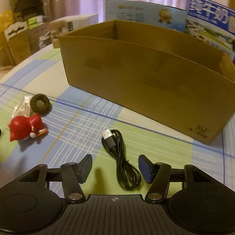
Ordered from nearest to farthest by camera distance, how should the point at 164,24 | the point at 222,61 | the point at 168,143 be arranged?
the point at 168,143
the point at 222,61
the point at 164,24

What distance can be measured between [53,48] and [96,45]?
454 millimetres

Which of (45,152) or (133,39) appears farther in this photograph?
(133,39)

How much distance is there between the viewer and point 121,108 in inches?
10.27

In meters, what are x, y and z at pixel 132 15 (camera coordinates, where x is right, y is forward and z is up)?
(0.052, 0.354, 0.341)

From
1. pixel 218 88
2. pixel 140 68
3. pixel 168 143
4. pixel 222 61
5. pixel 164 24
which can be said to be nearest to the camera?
pixel 218 88

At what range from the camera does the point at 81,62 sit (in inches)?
9.20

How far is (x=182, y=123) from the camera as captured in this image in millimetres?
208

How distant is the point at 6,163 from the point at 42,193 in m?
0.201

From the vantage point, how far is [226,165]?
0.576 feet

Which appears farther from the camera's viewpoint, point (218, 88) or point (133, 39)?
point (133, 39)

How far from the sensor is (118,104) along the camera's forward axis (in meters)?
0.266

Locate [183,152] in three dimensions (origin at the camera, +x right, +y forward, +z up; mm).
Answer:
(109, 198, -56)

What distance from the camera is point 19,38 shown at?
0.779 m

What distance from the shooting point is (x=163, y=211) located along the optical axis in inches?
1.75

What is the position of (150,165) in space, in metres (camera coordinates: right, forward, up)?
(0.026, 0.099, -0.038)

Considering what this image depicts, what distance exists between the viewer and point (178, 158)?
19.2cm

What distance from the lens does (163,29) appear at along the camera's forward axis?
288 millimetres

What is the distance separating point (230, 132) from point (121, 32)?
1.300 feet

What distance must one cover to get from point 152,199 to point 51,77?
1.251 ft

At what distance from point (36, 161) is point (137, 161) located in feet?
0.521

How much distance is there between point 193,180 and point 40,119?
0.748 feet

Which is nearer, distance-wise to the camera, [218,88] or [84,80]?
[218,88]
